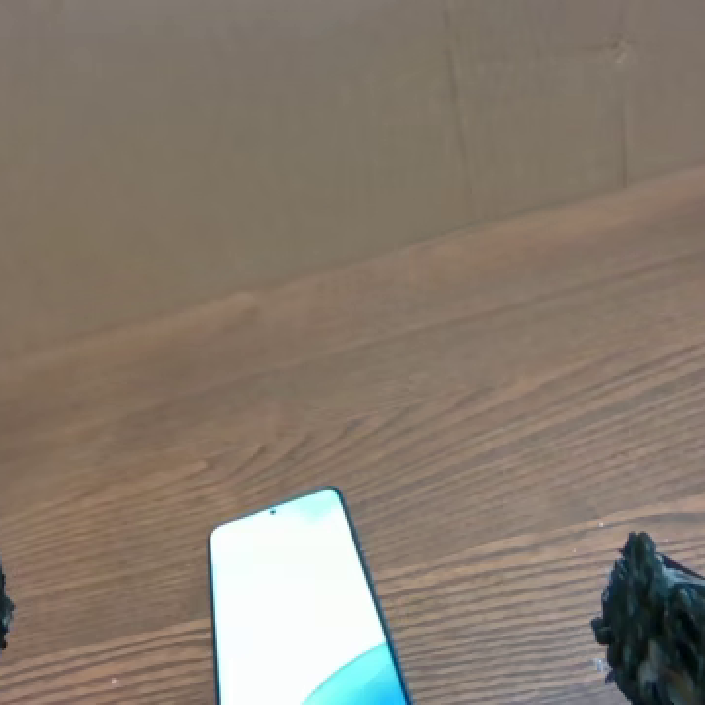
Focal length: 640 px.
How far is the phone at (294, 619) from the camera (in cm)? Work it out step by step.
Real span ~ 7.4 cm
Edges: (216, 646), (374, 593)
Apparent span = sqrt((374 - 216)**2 + (646 - 593)**2) = 167 px
Distance = focal length * real span / apparent span = 640 * 7.4 / 167 = 28.4 cm
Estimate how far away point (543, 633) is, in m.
0.253
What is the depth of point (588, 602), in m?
0.258
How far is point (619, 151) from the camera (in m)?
0.587
